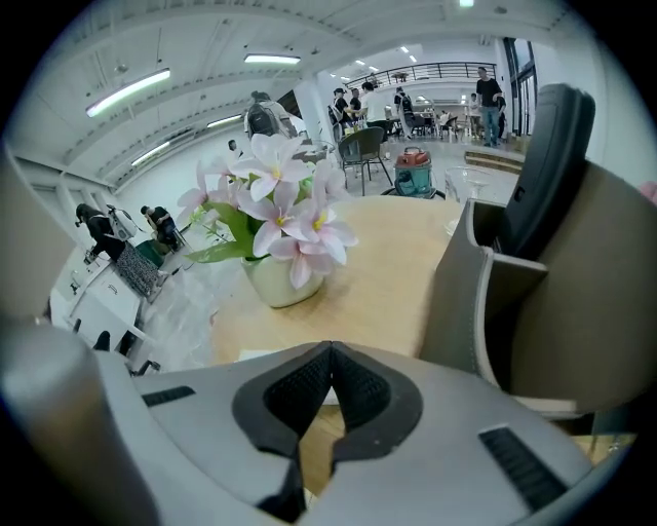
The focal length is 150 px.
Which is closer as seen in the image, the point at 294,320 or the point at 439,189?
the point at 294,320

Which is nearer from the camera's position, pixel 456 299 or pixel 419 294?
pixel 456 299

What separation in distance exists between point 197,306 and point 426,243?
4.979 ft

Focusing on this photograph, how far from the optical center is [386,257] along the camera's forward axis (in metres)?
0.228

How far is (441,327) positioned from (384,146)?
4.422m

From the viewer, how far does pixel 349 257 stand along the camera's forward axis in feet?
0.826

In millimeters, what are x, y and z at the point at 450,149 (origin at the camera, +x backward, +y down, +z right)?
(-2294, -2399, 2478)

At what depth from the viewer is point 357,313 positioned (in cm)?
17.6

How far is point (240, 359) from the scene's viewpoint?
6.43 inches

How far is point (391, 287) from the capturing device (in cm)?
19.0

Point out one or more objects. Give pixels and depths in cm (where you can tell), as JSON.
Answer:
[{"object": "black remote", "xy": [549, 154]}, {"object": "organizer", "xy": [472, 298], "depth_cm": 7.2}]

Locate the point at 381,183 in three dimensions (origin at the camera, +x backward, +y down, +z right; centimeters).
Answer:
(-180.9, -104.8, 65.0)

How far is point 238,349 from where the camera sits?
0.571 feet

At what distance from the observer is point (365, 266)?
227 millimetres

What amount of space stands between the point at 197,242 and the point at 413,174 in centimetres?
333.6

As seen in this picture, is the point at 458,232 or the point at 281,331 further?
the point at 281,331

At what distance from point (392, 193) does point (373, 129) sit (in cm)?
67.0

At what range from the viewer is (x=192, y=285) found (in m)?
1.288
